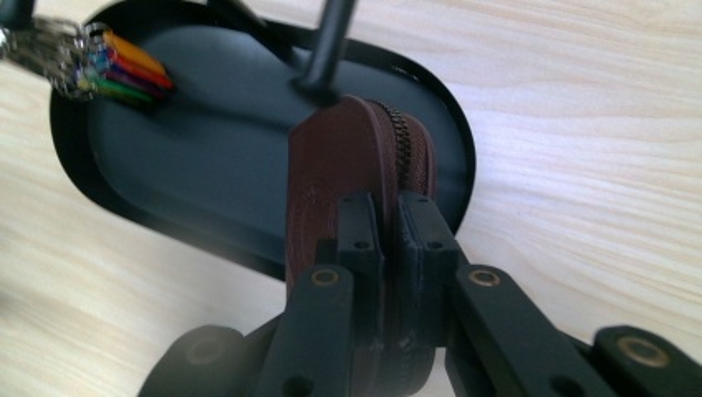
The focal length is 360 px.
Judging by depth only, is the spot at pixel (151, 106) nearer to the viewer than the spot at pixel (591, 326)? Return JSON.
Answer: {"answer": false}
Judging by depth only, is the spot at pixel (532, 214) nearer to the viewer than the tray at pixel (207, 157)? Return JSON.
Answer: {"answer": true}
Judging by depth only, is the spot at pixel (326, 293) nearer to the viewer than the spot at pixel (171, 303)? Return JSON.
Answer: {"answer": true}
Judging by depth only, is the spot at pixel (60, 354) nearer to the viewer than the spot at pixel (305, 55)? Return JSON.
Answer: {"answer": false}
How far apart are the spot at pixel (151, 106) and the tray at pixel (207, 157) in real space, point to point in cm? Return JSON.
Answer: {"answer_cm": 6.2}
Between the spot at pixel (591, 326) and the spot at pixel (171, 303), what's the distance in cm? Return JSON.
Answer: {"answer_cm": 28.4}
